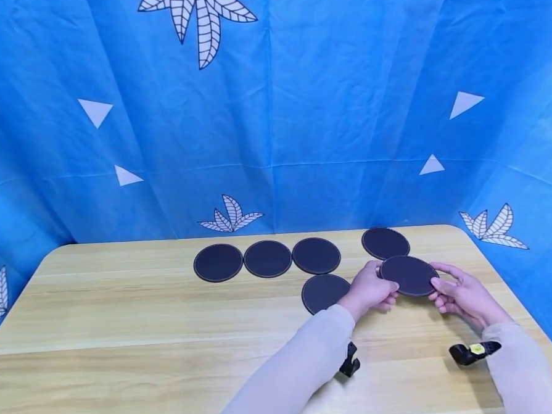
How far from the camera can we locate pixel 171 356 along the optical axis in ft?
1.688

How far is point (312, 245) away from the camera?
696mm

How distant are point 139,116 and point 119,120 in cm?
3.9

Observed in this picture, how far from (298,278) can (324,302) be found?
0.075m

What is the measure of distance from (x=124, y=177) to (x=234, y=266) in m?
0.308

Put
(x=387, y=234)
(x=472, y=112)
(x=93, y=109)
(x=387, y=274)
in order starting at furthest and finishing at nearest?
(x=387, y=234) > (x=387, y=274) > (x=472, y=112) > (x=93, y=109)

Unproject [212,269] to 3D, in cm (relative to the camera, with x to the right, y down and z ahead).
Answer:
(-14.1, 15.4, 65.0)

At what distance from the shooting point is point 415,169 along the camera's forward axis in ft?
2.012

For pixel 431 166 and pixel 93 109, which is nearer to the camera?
pixel 93 109

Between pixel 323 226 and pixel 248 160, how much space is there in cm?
27.7

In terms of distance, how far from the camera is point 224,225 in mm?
697

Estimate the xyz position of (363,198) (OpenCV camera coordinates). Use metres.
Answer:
(0.201, -0.022, 0.670)

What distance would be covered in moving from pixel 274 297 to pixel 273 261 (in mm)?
94

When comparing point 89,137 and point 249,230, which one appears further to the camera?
point 249,230

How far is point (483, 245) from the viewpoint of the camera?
27.65 inches

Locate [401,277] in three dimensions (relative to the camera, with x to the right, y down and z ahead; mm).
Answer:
(252, 156, 586)

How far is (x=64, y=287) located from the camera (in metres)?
0.626

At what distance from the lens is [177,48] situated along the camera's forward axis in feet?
1.371

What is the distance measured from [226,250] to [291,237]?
16.0 centimetres

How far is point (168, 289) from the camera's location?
2.025ft

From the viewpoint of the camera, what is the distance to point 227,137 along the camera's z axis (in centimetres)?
53.2

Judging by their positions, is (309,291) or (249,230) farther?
(249,230)

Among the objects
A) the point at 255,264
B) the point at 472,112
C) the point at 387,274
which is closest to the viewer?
the point at 472,112
